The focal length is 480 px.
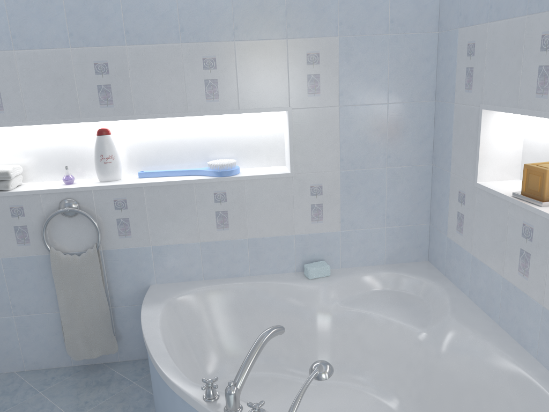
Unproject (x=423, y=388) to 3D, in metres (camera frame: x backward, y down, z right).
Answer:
(-2.05, 0.79, 0.64)

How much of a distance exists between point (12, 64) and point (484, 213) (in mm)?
2230

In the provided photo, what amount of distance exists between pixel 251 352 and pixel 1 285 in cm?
159

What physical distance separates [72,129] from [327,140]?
4.36 feet

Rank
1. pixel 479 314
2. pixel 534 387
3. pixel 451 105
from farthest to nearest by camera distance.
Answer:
pixel 451 105 → pixel 479 314 → pixel 534 387

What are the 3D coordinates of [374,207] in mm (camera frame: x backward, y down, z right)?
(-2569, 7, 540)

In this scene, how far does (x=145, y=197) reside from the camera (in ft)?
7.97

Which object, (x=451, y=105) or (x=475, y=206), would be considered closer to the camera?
(x=475, y=206)

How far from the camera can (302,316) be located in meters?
2.43

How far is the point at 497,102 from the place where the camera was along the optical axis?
6.20 feet

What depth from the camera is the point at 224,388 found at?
2.35 m

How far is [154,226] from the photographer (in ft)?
8.11

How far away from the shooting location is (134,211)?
2.44 m

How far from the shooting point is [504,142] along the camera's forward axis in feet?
6.71

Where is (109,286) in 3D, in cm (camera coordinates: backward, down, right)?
(-253, 43, -88)

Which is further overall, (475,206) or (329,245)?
(329,245)

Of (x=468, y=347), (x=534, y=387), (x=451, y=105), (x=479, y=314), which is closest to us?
(x=534, y=387)

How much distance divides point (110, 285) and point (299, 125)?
1.31m

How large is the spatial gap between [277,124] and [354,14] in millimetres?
674

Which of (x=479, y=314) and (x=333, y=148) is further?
(x=333, y=148)

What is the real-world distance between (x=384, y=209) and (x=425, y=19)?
3.20 feet

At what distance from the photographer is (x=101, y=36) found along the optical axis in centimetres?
220

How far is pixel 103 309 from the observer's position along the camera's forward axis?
250cm
